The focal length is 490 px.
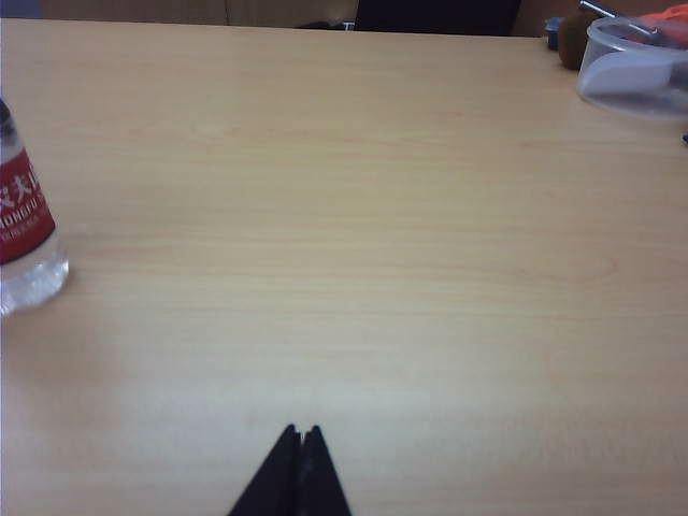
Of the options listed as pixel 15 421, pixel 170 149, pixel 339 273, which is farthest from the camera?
pixel 170 149

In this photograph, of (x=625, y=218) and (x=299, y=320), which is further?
(x=625, y=218)

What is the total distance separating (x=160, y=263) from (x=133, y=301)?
37 mm

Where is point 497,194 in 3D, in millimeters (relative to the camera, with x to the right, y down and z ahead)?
(124, -52, 411)

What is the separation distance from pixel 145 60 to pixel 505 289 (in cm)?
56.1

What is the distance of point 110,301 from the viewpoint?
287 mm

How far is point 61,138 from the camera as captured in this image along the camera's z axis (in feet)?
1.485

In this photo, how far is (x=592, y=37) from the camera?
0.587 m

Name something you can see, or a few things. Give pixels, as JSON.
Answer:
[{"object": "mineral water bottle", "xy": [24, 230]}]

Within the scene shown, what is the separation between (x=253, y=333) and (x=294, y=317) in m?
0.025

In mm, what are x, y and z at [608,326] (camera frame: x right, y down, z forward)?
(152, 41, 289)

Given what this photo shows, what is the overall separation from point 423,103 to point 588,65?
219 millimetres

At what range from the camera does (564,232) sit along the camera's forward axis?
0.368m

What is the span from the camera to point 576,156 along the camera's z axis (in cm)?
47.6

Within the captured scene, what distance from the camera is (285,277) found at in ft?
1.022

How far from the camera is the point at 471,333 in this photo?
0.279 metres

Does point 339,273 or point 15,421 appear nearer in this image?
point 15,421

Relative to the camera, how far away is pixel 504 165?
0.455 metres
